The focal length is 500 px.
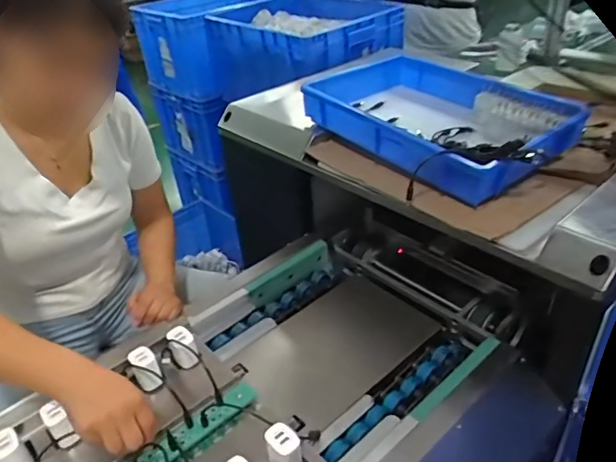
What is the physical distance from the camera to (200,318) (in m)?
0.84

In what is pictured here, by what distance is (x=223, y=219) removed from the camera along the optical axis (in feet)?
6.13

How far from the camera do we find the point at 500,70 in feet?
4.64

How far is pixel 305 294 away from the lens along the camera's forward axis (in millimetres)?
926

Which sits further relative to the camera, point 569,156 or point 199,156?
point 199,156

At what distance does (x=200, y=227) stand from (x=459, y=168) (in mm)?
1312

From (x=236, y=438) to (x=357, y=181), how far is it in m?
0.45

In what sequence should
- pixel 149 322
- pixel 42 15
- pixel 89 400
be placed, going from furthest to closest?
pixel 149 322 > pixel 42 15 > pixel 89 400

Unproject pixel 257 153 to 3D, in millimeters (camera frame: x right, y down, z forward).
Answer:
(-105, -163, 1045)

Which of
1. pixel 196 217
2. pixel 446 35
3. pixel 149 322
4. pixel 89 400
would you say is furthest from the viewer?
pixel 196 217

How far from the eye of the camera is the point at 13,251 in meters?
0.80

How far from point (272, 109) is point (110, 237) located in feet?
1.55

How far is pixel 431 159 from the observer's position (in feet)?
2.40

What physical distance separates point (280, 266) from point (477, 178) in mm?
397

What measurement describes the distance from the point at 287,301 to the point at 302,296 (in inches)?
1.27

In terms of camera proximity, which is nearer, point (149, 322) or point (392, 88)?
point (149, 322)

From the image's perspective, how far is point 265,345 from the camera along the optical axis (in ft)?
2.67

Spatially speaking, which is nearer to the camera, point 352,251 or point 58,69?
point 58,69

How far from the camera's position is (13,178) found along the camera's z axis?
72.8 cm

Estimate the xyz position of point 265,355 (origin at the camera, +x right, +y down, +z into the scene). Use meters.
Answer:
(-0.069, 0.201, 0.805)

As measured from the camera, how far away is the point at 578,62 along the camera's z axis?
1.35m

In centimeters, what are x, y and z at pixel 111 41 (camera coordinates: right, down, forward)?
(-29.3, -28.2, 74.4)

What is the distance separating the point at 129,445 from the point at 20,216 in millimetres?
399
